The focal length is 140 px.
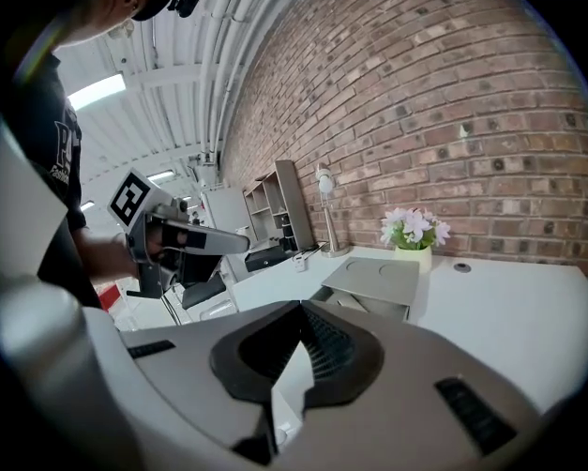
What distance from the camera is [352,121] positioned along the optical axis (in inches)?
18.33

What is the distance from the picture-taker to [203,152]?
2235 millimetres

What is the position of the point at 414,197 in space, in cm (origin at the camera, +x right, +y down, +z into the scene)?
(42.0, -13.2, 39.1)

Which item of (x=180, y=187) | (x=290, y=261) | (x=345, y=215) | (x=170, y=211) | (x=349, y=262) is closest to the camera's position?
(x=170, y=211)

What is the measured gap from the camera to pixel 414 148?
33.2 centimetres

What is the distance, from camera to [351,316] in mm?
79

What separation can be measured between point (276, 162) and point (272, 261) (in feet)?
1.96

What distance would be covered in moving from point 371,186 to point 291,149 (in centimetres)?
60.1

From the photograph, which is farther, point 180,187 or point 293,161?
point 180,187

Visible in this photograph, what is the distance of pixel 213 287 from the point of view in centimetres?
134.4

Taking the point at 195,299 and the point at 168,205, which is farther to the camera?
the point at 195,299

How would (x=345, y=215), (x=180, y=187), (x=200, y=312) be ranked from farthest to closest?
1. (x=180, y=187)
2. (x=200, y=312)
3. (x=345, y=215)

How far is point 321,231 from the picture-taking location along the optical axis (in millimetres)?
897

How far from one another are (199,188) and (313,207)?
4.21 m

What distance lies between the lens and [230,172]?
2544 mm

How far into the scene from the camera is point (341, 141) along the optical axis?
54.6 centimetres

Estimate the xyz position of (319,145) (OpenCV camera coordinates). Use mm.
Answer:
(130, -469, 661)

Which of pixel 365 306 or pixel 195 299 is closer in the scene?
pixel 365 306

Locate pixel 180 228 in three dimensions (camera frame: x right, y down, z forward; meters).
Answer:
(-0.128, -0.007, 0.137)

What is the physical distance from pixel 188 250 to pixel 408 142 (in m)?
0.63

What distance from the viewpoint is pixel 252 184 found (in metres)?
1.67

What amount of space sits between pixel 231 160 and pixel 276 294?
257.7cm

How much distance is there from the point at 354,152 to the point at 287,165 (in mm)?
459
